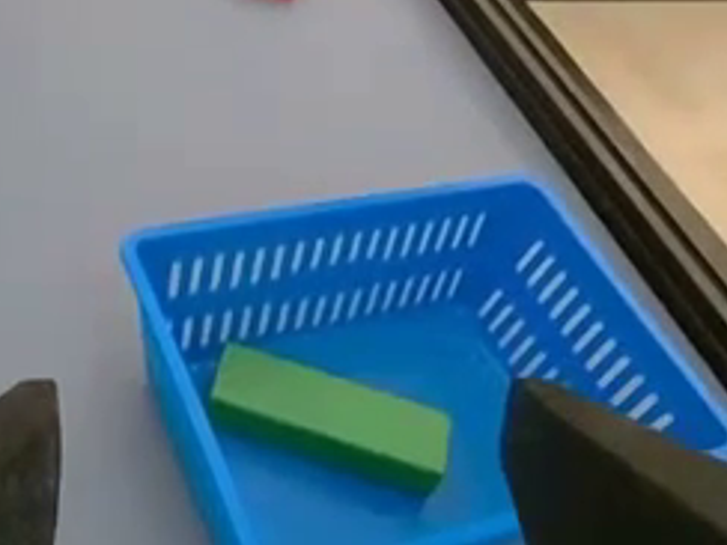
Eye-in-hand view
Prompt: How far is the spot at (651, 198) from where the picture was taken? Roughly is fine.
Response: 42 centimeters from the camera.

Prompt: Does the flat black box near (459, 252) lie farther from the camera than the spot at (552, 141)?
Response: I can't tell, because I don't see any flat black box.

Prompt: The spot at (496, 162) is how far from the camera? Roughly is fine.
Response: Its depth is about 43 centimeters.

